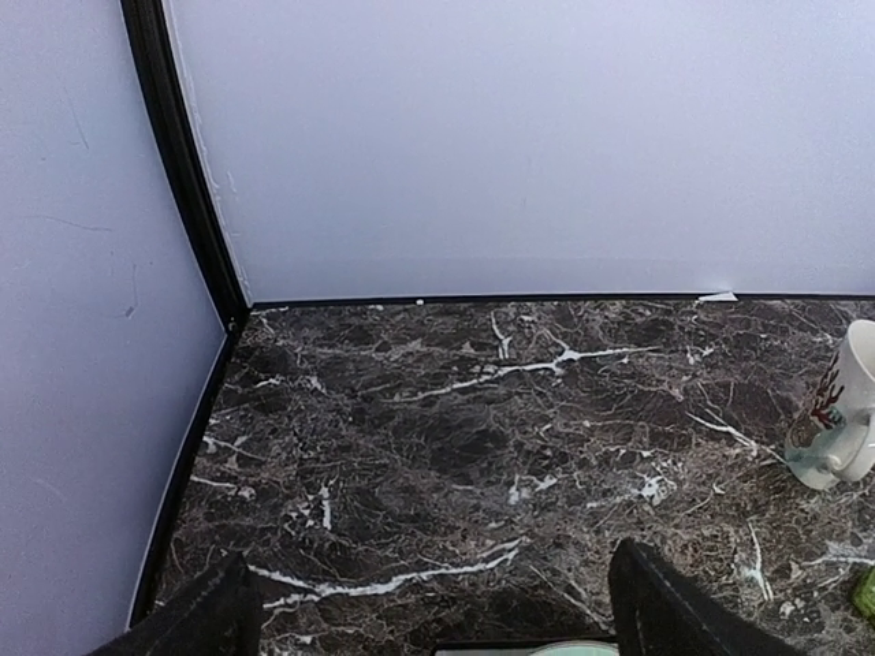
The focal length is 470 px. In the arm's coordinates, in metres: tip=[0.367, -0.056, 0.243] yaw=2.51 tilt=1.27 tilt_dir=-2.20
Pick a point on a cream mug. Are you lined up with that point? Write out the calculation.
Cream mug: at (812, 451)
Spot straight below the gripper: below the picture
Error right in the picture ≈ 0.331 m
Error up in the picture ≈ 0.124 m
Picture right, in the arm's axes = (cos(yaw), sin(yaw)) = (cos(2.51), sin(2.51)) = (-0.807, 0.590)
Picture up, in the arm's axes = (-sin(yaw), cos(yaw)) = (-0.590, -0.807)
Move = error right × picture right + error up × picture up = 0.331 × (-0.807, 0.590) + 0.124 × (-0.590, -0.807) = (-0.340, 0.095) m
New position = tip + move = (0.367, -0.056) + (-0.340, 0.095) = (0.027, 0.039) m
Length of the move = √((-0.340)² + 0.095²) = 0.353 m
Lined up (within 0.02 m)? 0.353 ≥ 0.02, so no
